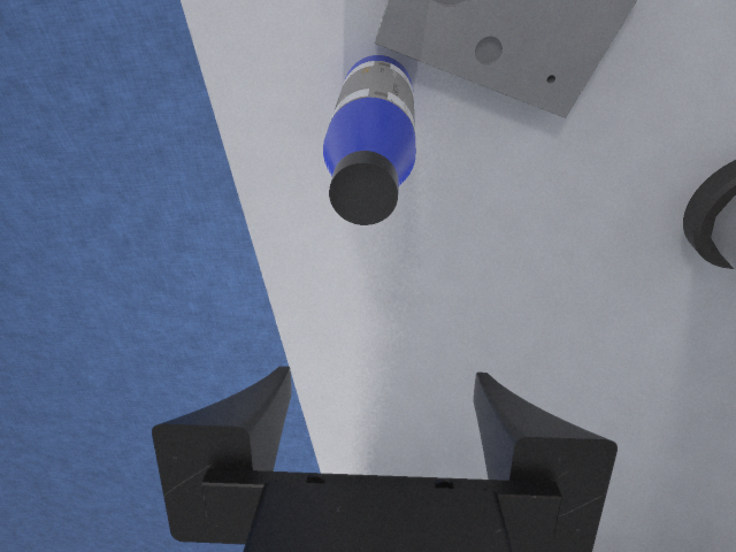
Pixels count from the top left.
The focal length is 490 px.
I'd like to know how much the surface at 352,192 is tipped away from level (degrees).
~0 degrees

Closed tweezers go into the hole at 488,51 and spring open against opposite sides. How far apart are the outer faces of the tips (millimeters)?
~16 mm

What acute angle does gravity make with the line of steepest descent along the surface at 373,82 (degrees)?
~0 degrees

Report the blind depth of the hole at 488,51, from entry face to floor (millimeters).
~4 mm

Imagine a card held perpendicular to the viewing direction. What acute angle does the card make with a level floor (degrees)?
~37 degrees

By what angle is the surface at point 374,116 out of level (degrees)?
~70 degrees

